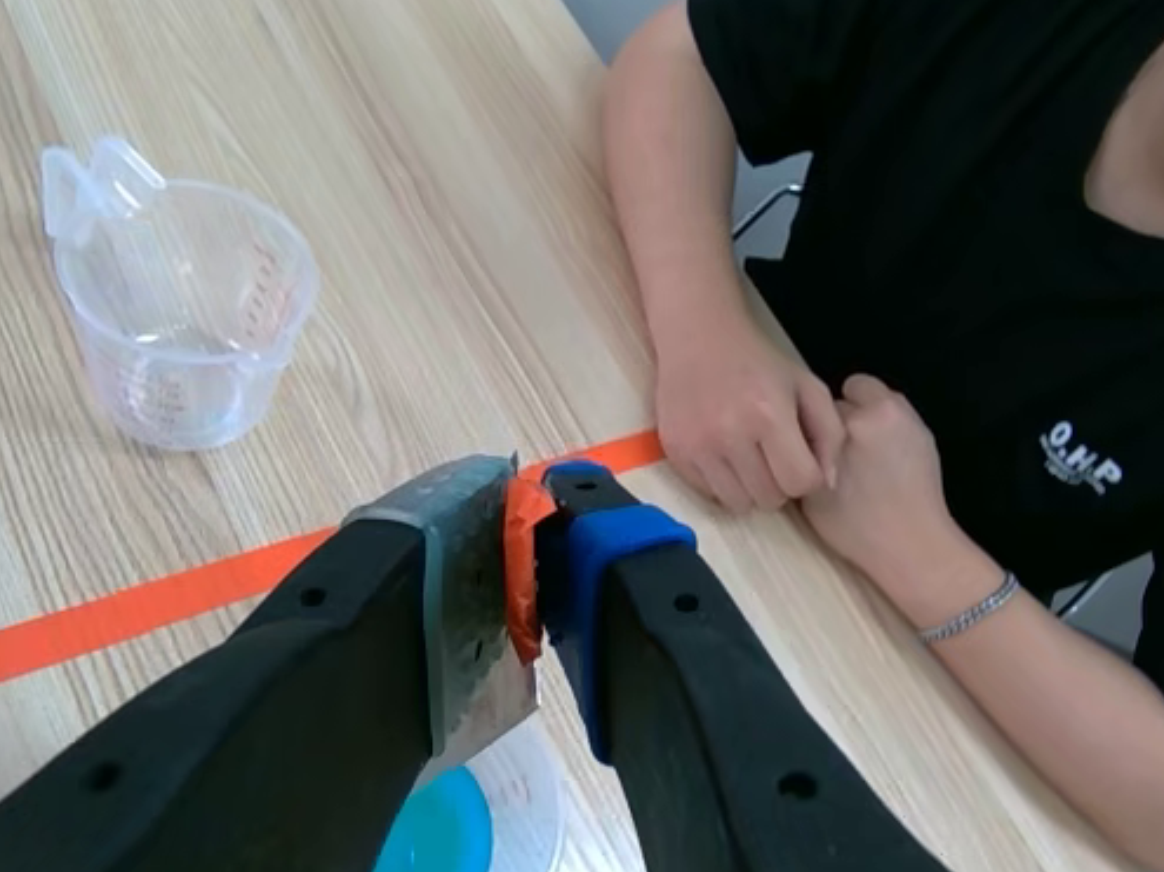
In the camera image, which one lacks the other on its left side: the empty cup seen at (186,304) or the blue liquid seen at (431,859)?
The empty cup
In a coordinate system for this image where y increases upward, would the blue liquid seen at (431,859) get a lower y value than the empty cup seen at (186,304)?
Yes
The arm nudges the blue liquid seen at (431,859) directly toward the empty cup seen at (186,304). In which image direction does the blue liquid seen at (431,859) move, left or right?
Left
